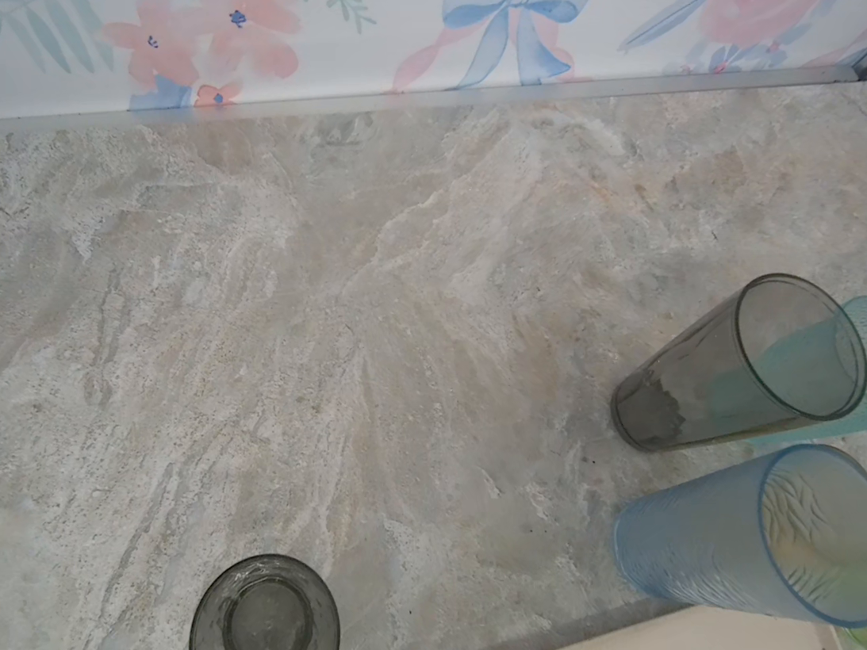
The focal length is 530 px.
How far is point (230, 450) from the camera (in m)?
0.366
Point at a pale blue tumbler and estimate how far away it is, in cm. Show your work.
Pixel: (748, 519)
Opposite edges: (749, 611), (774, 454)
Size in pixels = √((774 - 749)² + (611 - 454)²) = 159 px
Physical size ≈ 7.7 cm
Depth = focal length × physical size / size in pixels = 530 × 7.7 / 159 = 25.7 cm
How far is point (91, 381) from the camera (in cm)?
36.6
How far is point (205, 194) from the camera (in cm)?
42.5
